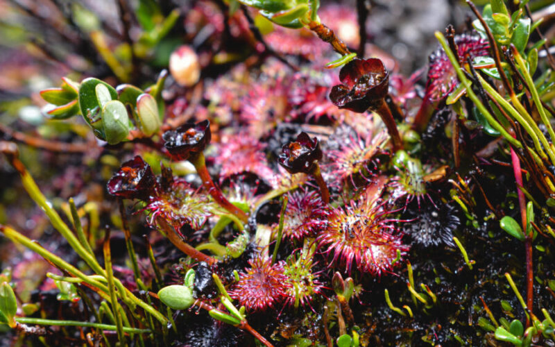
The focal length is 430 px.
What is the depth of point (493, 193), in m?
0.057
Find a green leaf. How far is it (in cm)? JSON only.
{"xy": [92, 100], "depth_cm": 5.3}
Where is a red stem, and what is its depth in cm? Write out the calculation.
Position in the image: (527, 236)
Edges: (512, 148), (528, 325)
Apparent span = √((528 − 512)² + (325 − 148)²) = 178 px
Real span ≈ 2.0 cm
Distance from the camera = focal length × real span ÷ apparent span = 430 × 2.0 ÷ 178 = 4.8 cm
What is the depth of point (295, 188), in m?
0.062
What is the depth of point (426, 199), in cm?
5.8
